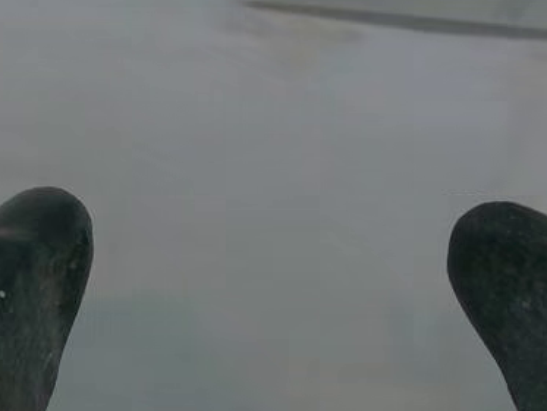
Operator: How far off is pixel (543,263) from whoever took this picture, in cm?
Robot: approximately 8.2 cm
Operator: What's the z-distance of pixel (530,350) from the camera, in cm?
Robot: approximately 8.6 cm
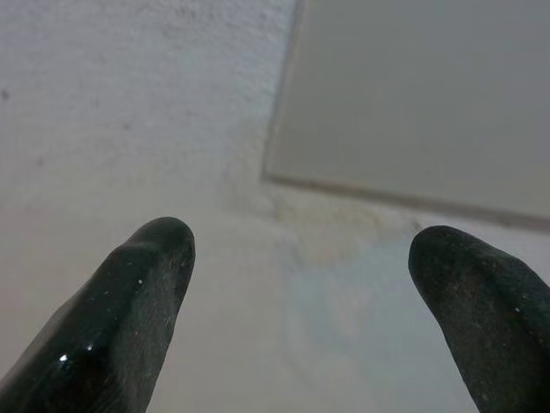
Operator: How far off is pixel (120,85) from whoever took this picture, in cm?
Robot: approximately 16.4 cm
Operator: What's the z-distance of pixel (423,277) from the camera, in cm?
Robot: approximately 9.6 cm
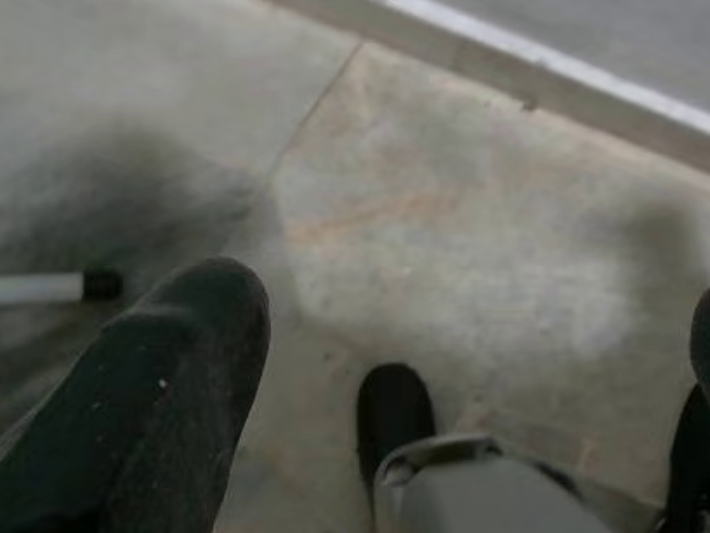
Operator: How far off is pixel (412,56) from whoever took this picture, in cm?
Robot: approximately 66.0 cm
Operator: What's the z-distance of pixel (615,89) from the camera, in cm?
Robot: approximately 58.3 cm
